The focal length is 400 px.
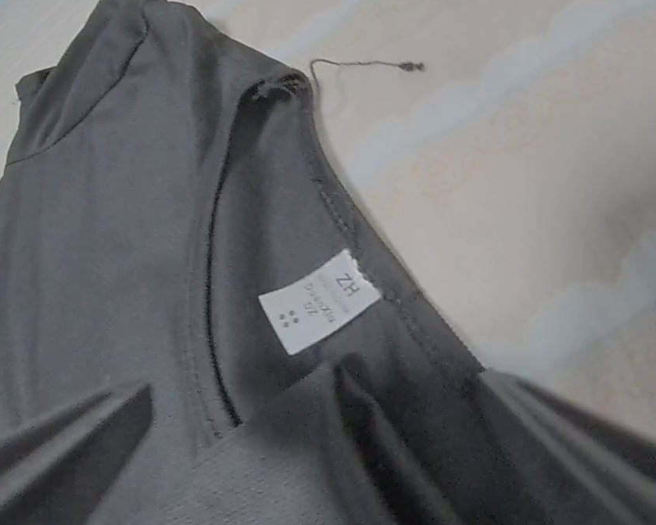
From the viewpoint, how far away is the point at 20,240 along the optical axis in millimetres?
215

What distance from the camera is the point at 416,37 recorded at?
0.454 ft

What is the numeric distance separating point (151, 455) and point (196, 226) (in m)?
0.085

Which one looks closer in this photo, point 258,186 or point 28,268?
point 258,186

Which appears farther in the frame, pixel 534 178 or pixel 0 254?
pixel 0 254

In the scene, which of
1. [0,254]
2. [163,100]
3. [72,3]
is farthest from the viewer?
[72,3]

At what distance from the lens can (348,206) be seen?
126 mm

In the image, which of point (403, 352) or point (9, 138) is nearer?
point (403, 352)

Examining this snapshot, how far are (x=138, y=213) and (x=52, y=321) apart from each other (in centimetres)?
7.5

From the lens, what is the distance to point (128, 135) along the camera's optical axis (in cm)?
19.2

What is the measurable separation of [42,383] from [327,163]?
0.556ft

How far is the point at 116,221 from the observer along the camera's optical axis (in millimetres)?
176

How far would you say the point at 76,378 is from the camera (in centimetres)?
16.0

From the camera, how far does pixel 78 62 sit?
24.0 cm

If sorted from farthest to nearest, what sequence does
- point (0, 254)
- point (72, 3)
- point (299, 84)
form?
point (72, 3) → point (0, 254) → point (299, 84)

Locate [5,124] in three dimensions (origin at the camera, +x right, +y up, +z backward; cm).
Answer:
(-31.6, 12.1, -30.9)

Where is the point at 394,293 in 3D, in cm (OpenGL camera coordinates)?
(1.9, -0.9, -11.6)

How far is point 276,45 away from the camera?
6.67 inches

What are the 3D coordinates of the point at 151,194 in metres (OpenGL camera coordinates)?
(-0.079, 0.028, -0.169)

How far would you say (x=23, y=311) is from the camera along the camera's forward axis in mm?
192

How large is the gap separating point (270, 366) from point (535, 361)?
0.075m

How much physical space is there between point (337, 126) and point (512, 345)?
9.3cm

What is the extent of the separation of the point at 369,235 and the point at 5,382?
0.685 feet
